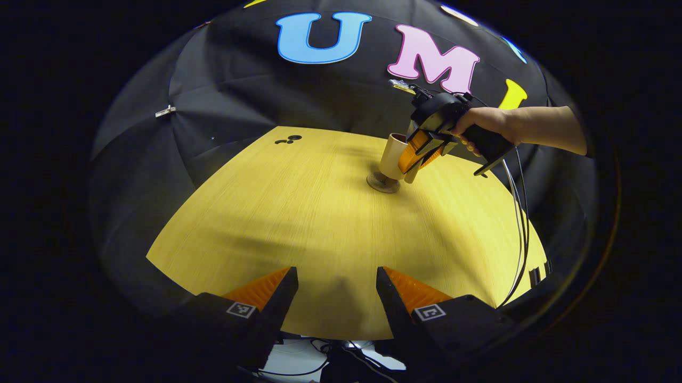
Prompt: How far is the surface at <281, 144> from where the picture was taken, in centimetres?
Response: Along the camera's viewing axis, the surface at <281, 144> is 54.4 centimetres out.

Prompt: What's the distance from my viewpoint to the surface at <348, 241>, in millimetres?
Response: The range from the camera to the surface at <348, 241> is 281 millimetres.

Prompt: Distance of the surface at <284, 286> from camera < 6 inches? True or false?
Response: true

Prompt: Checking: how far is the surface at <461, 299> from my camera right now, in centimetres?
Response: Measured from the camera, the surface at <461, 299> is 6.7 centimetres away.

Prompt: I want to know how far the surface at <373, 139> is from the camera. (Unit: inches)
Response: Along the camera's viewing axis, the surface at <373, 139> is 26.5 inches out.

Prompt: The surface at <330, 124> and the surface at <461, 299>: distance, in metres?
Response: As the crow flies, the surface at <330, 124> to the surface at <461, 299> is 0.744 metres.

